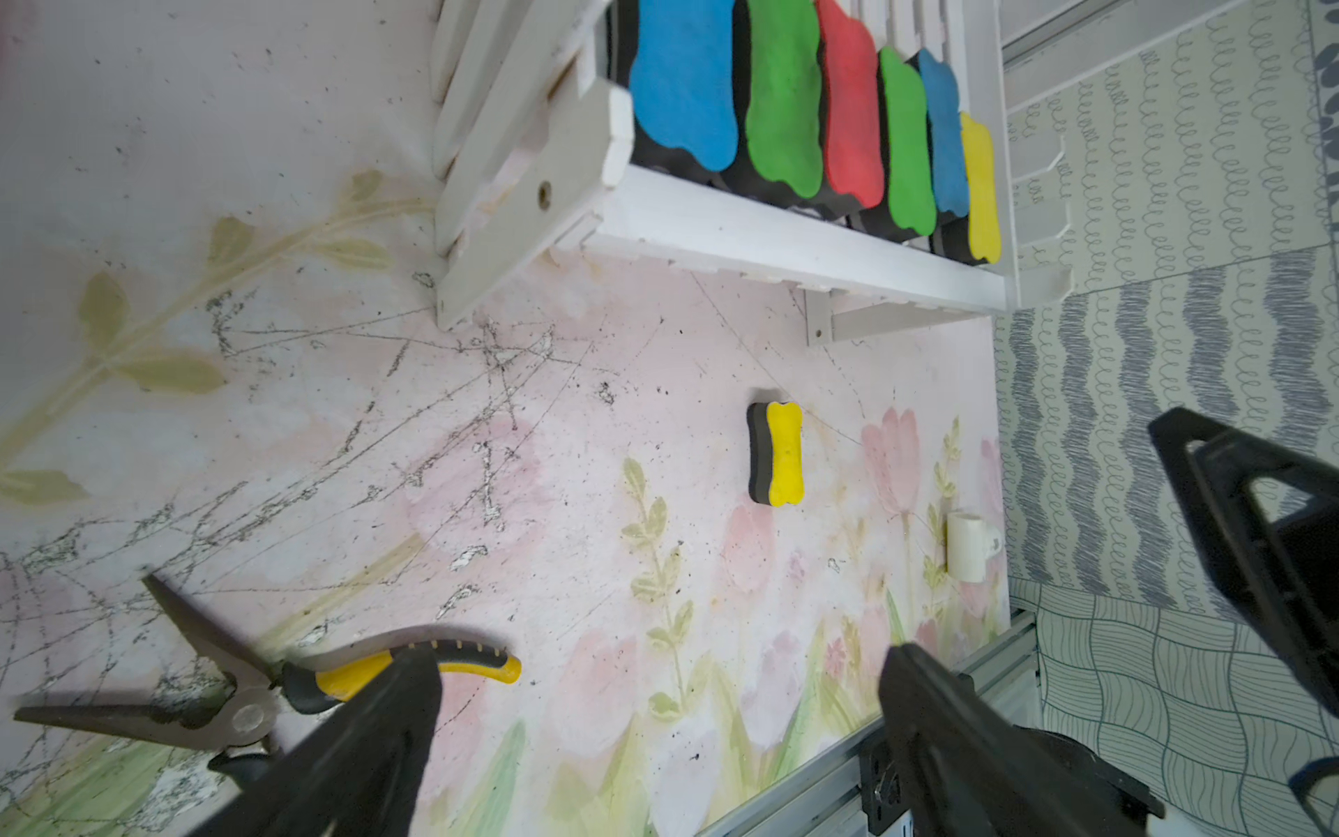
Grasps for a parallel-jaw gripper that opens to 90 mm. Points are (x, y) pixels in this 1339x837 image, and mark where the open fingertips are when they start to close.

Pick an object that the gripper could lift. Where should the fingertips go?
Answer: [[459, 693], [493, 617]]

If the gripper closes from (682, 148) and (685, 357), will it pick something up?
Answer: No

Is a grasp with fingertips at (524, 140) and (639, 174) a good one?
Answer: Yes

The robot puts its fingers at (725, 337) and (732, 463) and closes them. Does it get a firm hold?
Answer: No

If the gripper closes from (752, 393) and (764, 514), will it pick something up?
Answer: Yes

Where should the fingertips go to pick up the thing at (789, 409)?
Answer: [[763, 512], [765, 395]]

